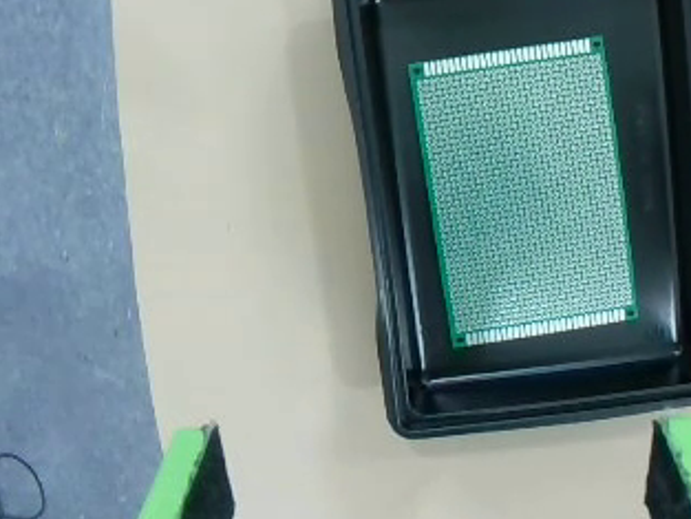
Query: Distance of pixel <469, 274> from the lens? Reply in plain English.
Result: Estimated at 32.6 centimetres.
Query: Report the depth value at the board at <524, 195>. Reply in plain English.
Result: That's 31.6 centimetres.
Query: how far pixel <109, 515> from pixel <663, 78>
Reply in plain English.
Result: They're about 135.1 centimetres apart.
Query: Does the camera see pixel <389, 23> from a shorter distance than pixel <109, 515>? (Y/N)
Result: Y.
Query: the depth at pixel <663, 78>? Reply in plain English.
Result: Pixel <663, 78> sits about 29.5 centimetres away.
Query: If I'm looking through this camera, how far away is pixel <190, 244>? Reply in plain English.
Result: Its depth is about 34.1 centimetres.
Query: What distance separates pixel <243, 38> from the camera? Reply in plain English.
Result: Maybe 32.0 centimetres.
